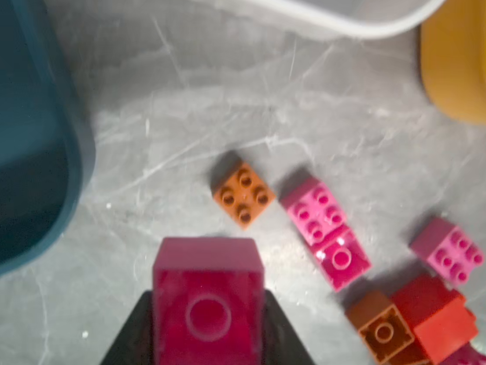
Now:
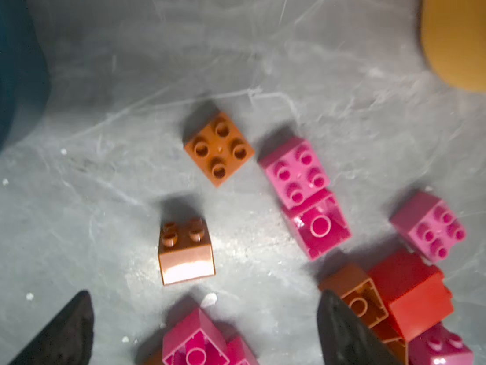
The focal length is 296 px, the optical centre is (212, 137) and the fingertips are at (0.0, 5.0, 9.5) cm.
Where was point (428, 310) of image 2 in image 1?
[453, 334]
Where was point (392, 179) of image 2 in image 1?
[408, 208]
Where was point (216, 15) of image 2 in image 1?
[233, 77]
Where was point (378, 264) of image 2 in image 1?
[401, 289]
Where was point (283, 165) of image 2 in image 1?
[303, 206]
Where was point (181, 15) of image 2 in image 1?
[202, 80]
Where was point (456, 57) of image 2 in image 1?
[455, 96]
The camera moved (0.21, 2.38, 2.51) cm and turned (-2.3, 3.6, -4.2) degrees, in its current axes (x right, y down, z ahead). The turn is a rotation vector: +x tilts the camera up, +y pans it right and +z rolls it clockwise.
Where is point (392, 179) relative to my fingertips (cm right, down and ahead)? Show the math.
Same point in image 1: (408, 208)
Lens distortion: small, but non-square pixels can throw off triangulation
Estimated depth ≈ 21.5 cm
Right of the camera ≈ 13.1 cm
Down from the camera ≈ 2.9 cm
From the fingertips = (right, down, depth) − fingertips = (13.1, 2.9, 21.5) − (0.0, 5.0, 9.5) = (13.1, -2.1, 12.0) cm
Would closing now pinch that exact spot? no
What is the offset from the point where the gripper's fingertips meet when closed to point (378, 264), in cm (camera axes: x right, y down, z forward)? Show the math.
Same point in image 1: (401, 289)
Lens distortion: small, but non-square pixels can throw off triangulation
Estimated depth ≈ 22.1 cm
Right of the camera ≈ 12.5 cm
Down from the camera ≈ 8.9 cm
From the fingertips = (right, down, depth) − fingertips = (12.5, 8.9, 22.1) − (0.0, 5.0, 9.5) = (12.5, 3.9, 12.6) cm
Would closing now pinch that exact spot? no
